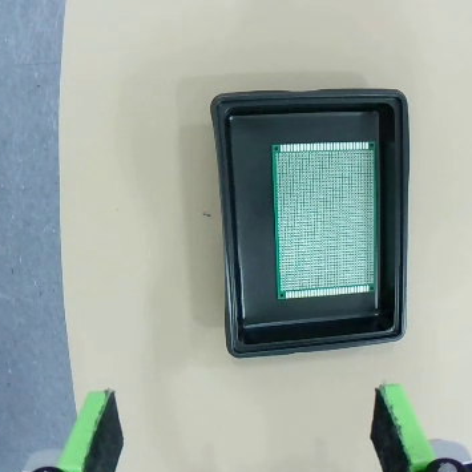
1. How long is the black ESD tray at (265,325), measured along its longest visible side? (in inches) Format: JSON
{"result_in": 7.5}
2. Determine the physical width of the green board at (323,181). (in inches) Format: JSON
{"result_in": 3.1}
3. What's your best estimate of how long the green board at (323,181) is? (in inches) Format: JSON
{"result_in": 4.7}
